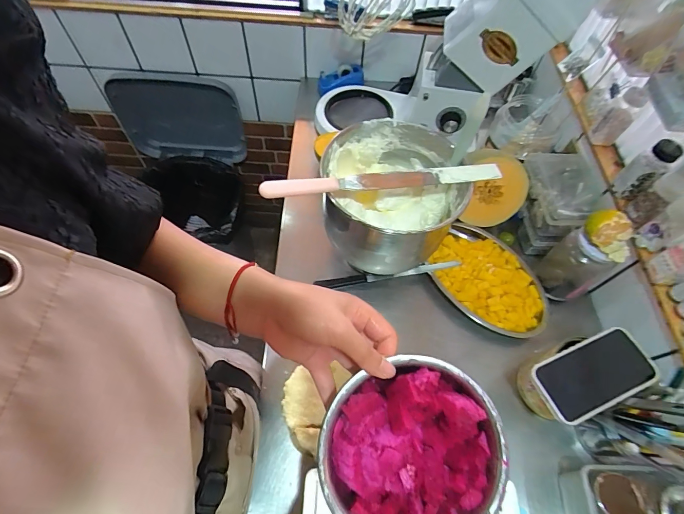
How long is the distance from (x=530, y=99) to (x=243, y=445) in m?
0.84

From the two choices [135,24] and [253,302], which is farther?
[135,24]

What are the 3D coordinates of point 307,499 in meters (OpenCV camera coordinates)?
(-0.039, 0.273, 0.411)

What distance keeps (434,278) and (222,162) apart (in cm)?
88.9

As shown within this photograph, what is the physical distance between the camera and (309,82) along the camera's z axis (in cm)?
99.7

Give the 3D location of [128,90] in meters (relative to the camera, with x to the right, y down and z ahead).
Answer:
(-0.605, -0.471, 1.037)

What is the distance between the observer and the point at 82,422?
7.04 inches

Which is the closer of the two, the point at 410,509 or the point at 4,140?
the point at 4,140

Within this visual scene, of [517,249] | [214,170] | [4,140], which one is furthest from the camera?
[214,170]

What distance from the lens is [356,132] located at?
61.3cm

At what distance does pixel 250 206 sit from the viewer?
1.47 m

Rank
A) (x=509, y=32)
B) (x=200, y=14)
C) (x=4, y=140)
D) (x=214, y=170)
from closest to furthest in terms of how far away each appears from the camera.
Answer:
(x=4, y=140), (x=509, y=32), (x=200, y=14), (x=214, y=170)

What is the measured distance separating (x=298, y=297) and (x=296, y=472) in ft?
1.19

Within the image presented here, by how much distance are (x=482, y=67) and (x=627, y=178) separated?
325 mm

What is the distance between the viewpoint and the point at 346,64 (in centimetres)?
94.5

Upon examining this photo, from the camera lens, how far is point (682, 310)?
1.780ft

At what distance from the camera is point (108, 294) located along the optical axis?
0.20 m

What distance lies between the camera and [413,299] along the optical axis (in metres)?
0.71

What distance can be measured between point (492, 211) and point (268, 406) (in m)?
0.55

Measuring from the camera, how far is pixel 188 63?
97.6cm

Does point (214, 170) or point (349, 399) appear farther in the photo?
point (214, 170)

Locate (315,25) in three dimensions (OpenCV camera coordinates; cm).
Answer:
(-6.5, -57.2, 90.3)

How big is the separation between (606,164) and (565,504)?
0.61 meters
